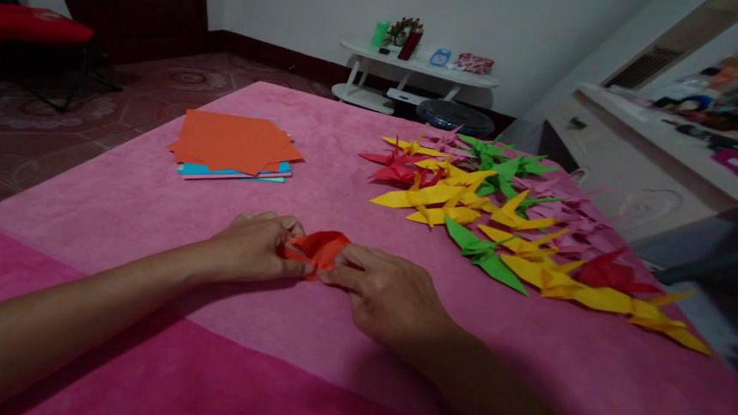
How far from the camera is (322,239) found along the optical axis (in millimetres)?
297

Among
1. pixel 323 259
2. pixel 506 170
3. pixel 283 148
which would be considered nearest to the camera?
pixel 323 259

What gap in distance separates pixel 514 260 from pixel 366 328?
23.5 cm

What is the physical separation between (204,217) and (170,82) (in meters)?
1.984

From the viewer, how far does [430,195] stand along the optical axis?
422mm

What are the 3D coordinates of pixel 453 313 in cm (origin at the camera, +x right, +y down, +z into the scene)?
(8.0, 14.1, 33.2)

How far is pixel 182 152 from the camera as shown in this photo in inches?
13.11

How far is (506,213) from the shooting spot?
1.525ft

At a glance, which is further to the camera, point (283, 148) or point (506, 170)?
point (506, 170)

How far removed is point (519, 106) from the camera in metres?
1.859

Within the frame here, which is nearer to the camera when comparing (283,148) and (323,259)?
(323,259)

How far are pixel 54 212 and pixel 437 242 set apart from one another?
17.98 inches

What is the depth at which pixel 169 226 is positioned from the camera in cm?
26.5

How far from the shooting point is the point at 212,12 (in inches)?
62.59

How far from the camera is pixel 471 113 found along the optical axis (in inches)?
48.30

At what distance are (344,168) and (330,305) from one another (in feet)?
0.880

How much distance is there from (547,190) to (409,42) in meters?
1.480

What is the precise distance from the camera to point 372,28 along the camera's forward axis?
1.572m

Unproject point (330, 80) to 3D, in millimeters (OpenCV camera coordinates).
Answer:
(-336, -1546, 2194)

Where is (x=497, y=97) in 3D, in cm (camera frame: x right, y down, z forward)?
(86.3, -100.8, 189.2)

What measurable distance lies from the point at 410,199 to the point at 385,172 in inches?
2.72

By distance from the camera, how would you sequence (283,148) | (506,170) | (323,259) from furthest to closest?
(506,170) → (283,148) → (323,259)
